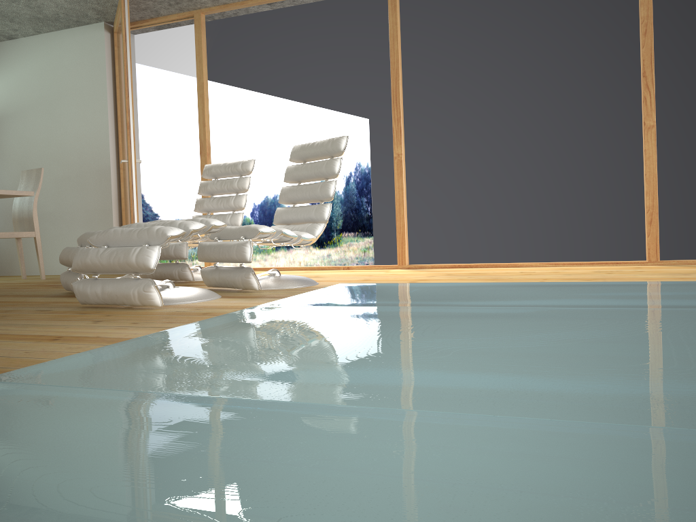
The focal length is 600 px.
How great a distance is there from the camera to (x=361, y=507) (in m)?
0.73

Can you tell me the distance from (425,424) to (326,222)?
2892 mm

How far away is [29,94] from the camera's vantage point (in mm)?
6186

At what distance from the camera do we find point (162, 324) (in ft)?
7.67

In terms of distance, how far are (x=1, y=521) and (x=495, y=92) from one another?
4.56m

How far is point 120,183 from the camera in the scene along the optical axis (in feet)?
19.4

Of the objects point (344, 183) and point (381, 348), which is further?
point (344, 183)

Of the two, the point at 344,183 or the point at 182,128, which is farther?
the point at 182,128

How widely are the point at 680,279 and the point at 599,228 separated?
125 centimetres

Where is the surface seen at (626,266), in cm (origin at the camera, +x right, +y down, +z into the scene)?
(201, 17, 436)

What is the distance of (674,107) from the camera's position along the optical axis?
431cm

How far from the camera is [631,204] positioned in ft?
14.5

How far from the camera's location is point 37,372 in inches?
61.1

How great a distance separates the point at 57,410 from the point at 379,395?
0.64 meters

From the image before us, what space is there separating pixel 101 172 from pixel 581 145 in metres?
4.39

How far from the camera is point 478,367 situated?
143cm

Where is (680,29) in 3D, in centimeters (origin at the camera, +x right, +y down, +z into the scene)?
(236, -152, 428)

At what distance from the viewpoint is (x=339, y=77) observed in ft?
17.0

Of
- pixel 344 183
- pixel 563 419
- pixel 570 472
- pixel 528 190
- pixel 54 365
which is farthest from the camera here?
pixel 344 183

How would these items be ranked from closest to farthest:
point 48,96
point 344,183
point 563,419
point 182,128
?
point 563,419 < point 344,183 < point 48,96 < point 182,128

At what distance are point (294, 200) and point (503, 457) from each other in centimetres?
338

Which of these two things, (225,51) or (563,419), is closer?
(563,419)

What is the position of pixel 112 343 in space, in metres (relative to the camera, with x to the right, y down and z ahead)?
(-0.76, 0.33, 1.95)
